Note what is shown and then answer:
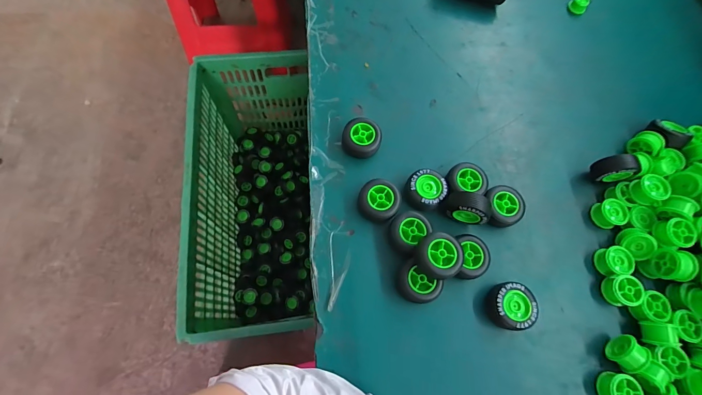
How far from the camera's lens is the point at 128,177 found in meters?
1.073

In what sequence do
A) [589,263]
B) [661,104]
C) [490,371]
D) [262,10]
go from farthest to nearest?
[262,10] → [661,104] → [589,263] → [490,371]

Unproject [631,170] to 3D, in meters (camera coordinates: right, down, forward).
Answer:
(0.328, -0.031, 0.386)

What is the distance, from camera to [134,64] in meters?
1.204

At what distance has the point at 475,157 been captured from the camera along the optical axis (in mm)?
441

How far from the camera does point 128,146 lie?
1.105 metres

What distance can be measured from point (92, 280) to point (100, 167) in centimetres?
36.8

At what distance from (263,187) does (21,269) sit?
27.69 inches

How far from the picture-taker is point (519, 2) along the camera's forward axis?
1.746 ft

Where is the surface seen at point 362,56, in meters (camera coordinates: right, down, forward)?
(0.016, -0.203, 0.473)

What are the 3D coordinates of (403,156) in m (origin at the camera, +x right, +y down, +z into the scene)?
(0.069, -0.053, 0.431)

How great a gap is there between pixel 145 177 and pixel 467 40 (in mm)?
1035

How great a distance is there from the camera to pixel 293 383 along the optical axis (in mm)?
284

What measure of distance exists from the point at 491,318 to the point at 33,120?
148.9 centimetres

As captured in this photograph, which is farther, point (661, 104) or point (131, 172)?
point (131, 172)

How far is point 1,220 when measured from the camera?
0.993 metres

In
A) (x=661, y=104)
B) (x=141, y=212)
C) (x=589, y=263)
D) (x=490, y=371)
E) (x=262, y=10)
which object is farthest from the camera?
(x=141, y=212)

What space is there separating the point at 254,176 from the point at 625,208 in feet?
2.979

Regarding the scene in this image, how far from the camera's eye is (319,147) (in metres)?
0.422

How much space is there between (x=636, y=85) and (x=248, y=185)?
0.927 m

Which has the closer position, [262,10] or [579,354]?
[579,354]

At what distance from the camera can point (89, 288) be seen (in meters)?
0.953

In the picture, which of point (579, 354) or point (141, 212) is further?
point (141, 212)
